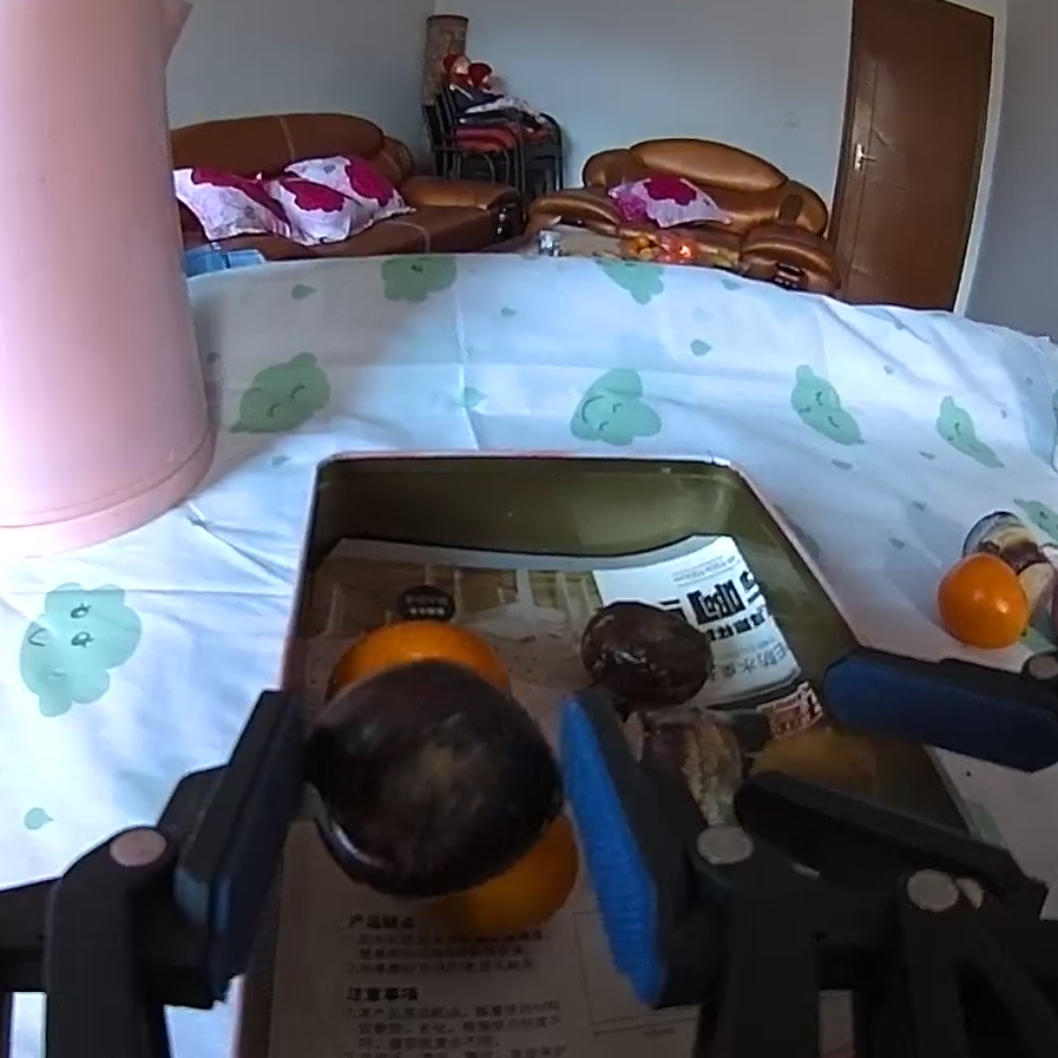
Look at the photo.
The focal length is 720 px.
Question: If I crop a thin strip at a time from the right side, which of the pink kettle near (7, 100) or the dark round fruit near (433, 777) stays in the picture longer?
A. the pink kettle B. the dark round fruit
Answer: A

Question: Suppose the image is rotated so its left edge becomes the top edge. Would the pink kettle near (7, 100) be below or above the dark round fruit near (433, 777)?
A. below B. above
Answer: B

